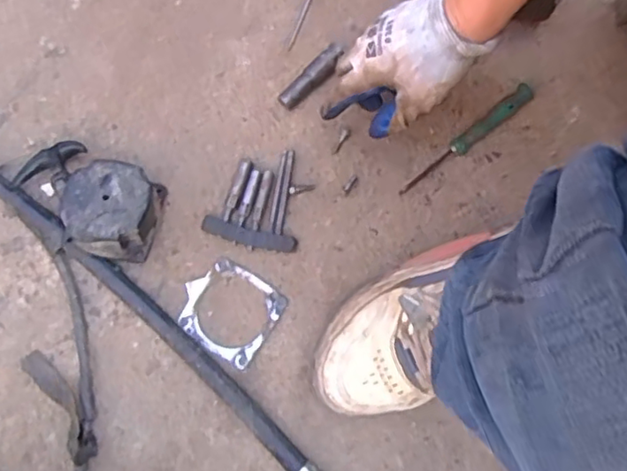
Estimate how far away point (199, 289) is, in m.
0.60
